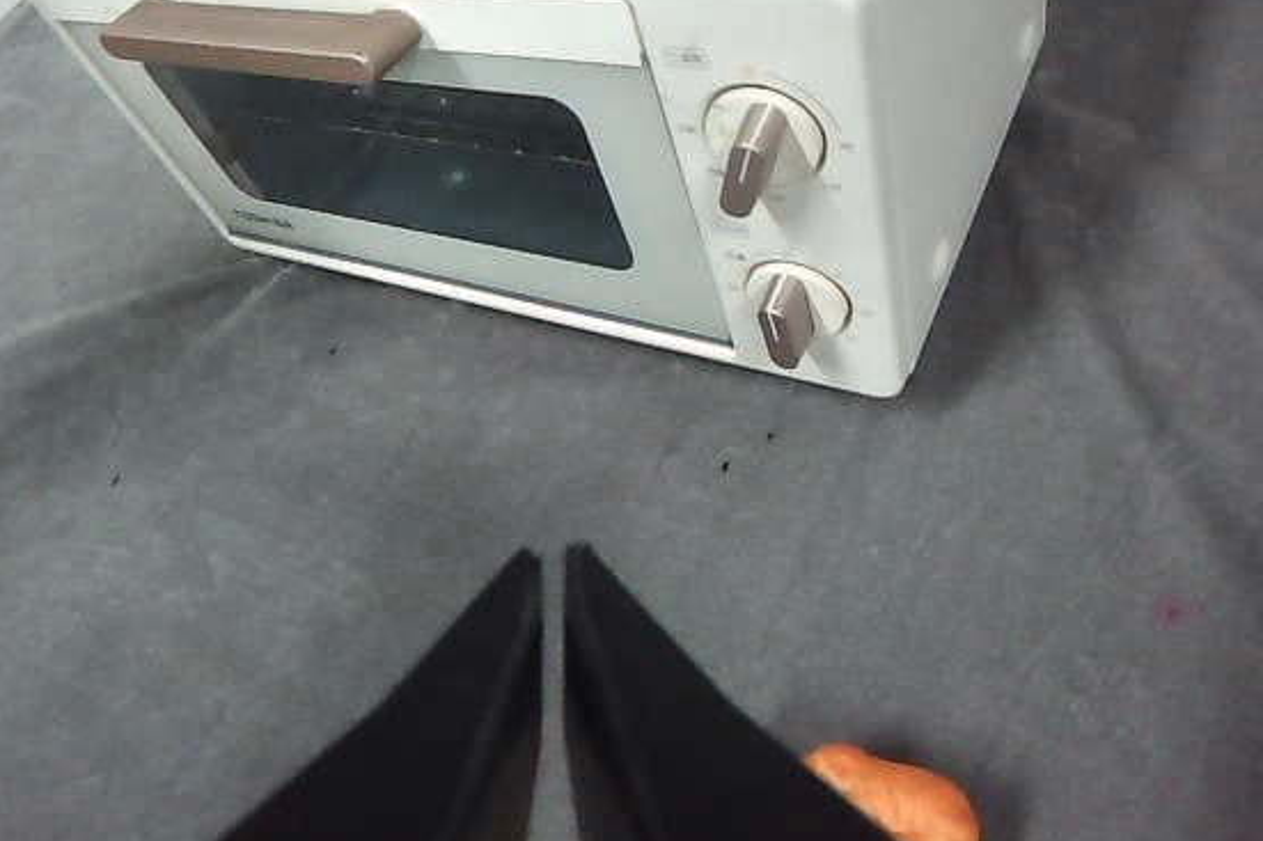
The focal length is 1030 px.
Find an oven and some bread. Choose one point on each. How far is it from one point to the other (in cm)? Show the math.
Oven: at (553, 63), depth ≈ 31.6 cm
Bread: at (897, 803), depth ≈ 29.7 cm
Difference in the image plane ≈ 23.8 cm
Depth difference = 31.6 − 29.7 = 1.9 cm
Distance = √(difference in the image plane² + depth difference²) = √(23.8² + 1.9²) = 23.9 cm
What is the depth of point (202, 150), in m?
0.499
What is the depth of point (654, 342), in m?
0.423
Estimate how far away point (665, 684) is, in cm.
8.8
